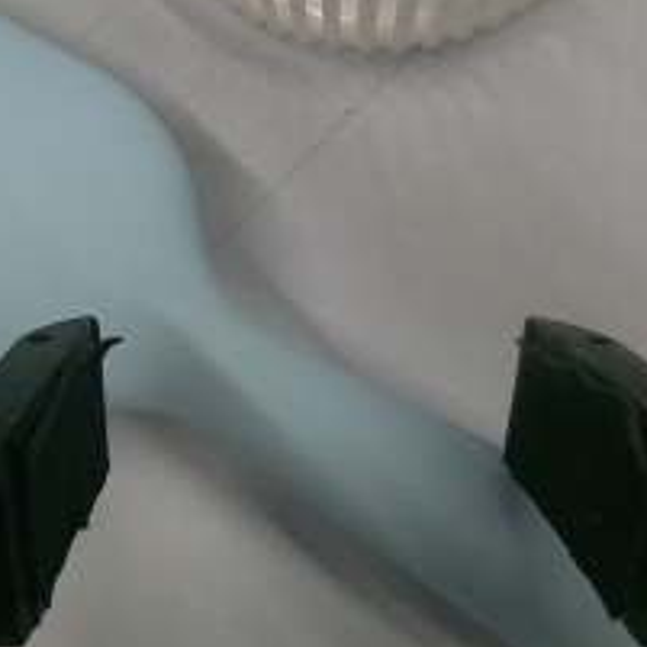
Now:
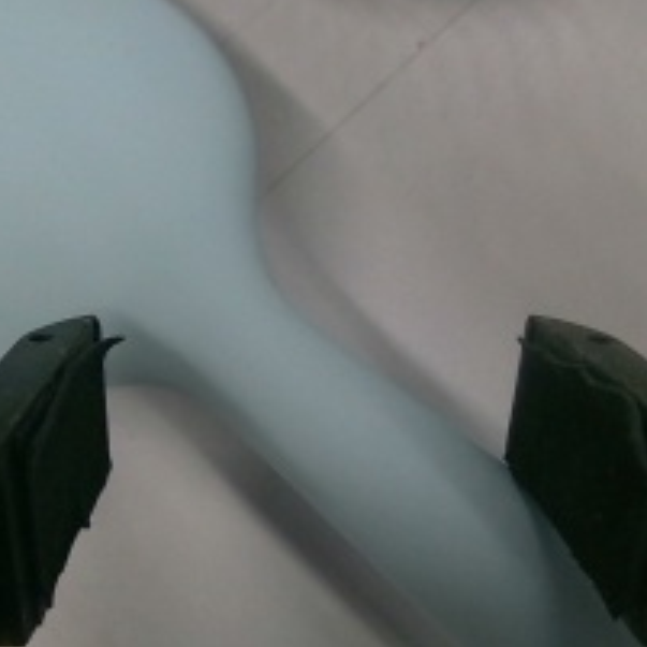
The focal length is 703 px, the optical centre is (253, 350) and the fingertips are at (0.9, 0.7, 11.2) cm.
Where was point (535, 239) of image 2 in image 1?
[465, 281]
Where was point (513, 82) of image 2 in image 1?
[432, 144]
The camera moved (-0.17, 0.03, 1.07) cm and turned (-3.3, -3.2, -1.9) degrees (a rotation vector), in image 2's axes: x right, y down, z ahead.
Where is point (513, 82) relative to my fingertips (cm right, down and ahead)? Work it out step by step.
In image 1: (432, 144)
Lens distortion: small
Corrected for the turn = (432, 144) rotated by (3.3, 3.2, 1.9) degrees = (486, 102)
Disparity in x = 486 - 513 = -27 px
Pixels from centre = 486 - 253 = 233 px
Depth = (focal length * move right - pixels from centre * move ahead) / disparity = (703 * (-0.17) - 233 * 1.07) / (-27) = (-119.51 - 249.31) / (-27) = -368.82 / (-27) = 13.7 cm
Right of the camera = (x - centre x) * depth / focal length = (513 - 253) * 13.7 / 703 = 5.1 cm
Down from the camera = (y - centre y) * depth / focal length = (82 - 350) * 13.7 / 703 = -5.2 cm
Offset = (right, down, depth) - fingertips = (5.1, -5.2, 13.7) - (0.9, 0.7, 11.2) = (4.2, -5.9, 2.5) cm
Would closing now pinch that exact spot? no
